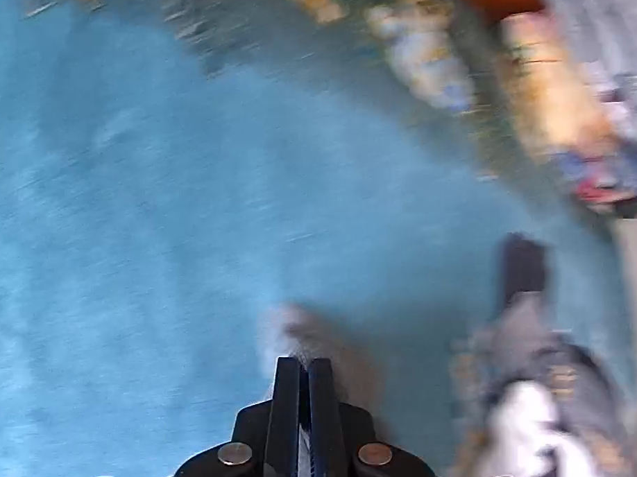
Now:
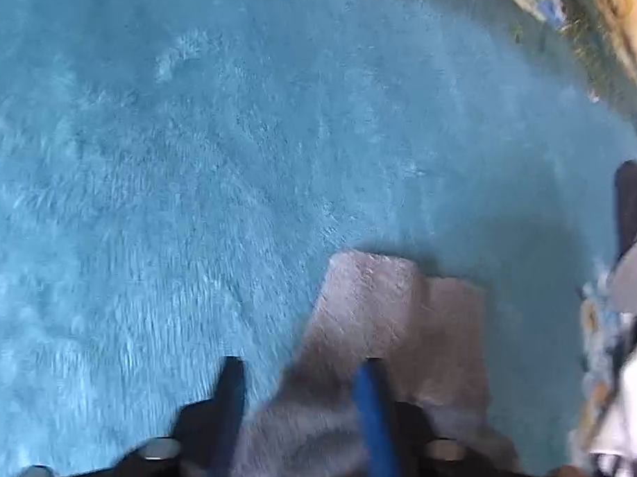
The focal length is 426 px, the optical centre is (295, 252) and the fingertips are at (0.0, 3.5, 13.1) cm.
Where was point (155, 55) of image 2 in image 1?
[102, 124]
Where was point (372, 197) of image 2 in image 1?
[259, 254]
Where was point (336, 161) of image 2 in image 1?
[232, 223]
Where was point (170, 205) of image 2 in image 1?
[101, 245]
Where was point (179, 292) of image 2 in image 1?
[102, 311]
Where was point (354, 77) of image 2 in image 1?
[256, 155]
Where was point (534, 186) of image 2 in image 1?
[413, 253]
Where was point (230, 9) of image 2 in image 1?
[163, 91]
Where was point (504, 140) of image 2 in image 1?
[390, 212]
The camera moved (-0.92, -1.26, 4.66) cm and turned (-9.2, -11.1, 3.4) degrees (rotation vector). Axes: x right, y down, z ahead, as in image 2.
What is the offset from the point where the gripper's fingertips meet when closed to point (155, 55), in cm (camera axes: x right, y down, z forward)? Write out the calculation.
In image 1: (102, 124)
Lens distortion: too large to triangulate
Depth by eye ≈ 15.2 cm
Right of the camera ≈ -5.6 cm
Down from the camera ≈ -8.0 cm
From the fingertips = (right, down, depth) − fingertips = (-5.6, -8.0, 15.2) − (0.0, 3.5, 13.1) = (-5.6, -11.5, 2.1) cm
Would the fingertips close on that exact spot? no
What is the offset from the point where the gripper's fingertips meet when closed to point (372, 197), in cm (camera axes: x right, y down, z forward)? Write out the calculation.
In image 1: (259, 254)
Lens distortion: small
Without the rotation = (259, 254) rotated by (9.2, 11.1, -3.4) degrees = (340, 184)
Disparity in x = 340 − 372 = -32 px
Pixels from centre = 340 − 295 = 45 px
Depth = (focal length × move right − pixels from centre × move ahead) / disparity = (426 × (-0.92) − 45 × 4.66) / (-32) = (-391.92 − 209.7) / (-32) = -601.62 / (-32) = 18.8 cm
Right of the camera = (x − centre x) × depth / focal length = (372 − 295) × 18.8 / 426 = 3.4 cm
Down from the camera = (y − centre y) × depth / focal length = (197 − 252) × 18.8 / 426 = -2.4 cm
From the fingertips = (right, down, depth) − fingertips = (3.4, -2.4, 18.8) − (0.0, 3.5, 13.1) = (3.4, -5.9, 5.7) cm
Would the fingertips close on that exact spot? no
